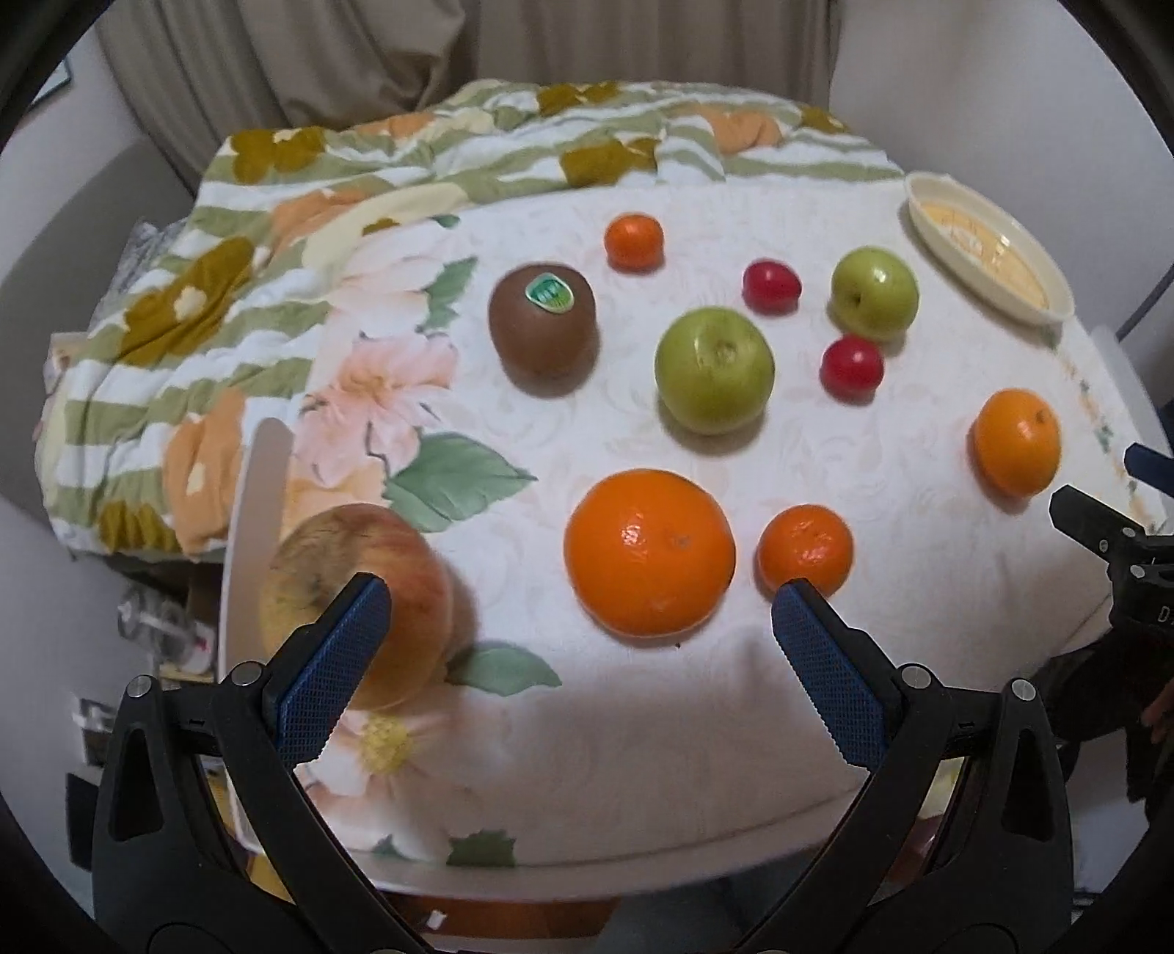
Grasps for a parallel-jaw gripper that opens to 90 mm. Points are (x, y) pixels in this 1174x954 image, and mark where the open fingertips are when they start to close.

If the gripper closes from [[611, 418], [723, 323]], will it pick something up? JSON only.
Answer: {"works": true}

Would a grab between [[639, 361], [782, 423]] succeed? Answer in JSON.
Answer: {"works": true}

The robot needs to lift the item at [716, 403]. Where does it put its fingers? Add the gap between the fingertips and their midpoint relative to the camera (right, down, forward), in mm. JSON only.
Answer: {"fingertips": [[630, 368], [787, 414]], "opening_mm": 73, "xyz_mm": [55, -25, 192]}

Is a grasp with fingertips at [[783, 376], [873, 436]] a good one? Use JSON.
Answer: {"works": false, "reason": "misses"}

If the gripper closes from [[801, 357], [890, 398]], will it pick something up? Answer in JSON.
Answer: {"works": true}

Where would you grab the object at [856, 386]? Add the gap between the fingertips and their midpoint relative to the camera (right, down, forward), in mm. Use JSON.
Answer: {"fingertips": [[804, 347], [888, 406]], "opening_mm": 55, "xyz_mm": [135, -37, 204]}

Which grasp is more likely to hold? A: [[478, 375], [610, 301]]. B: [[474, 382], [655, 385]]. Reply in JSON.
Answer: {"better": "A", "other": "slips"}

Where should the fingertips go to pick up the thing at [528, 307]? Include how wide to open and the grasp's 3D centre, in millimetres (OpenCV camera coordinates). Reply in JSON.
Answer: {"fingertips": [[473, 353], [619, 324]], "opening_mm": 74, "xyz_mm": [-19, -55, 219]}

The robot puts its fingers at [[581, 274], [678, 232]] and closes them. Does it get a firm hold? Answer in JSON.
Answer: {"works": true}

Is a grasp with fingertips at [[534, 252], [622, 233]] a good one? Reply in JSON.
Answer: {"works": false, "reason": "finger_hits_object"}

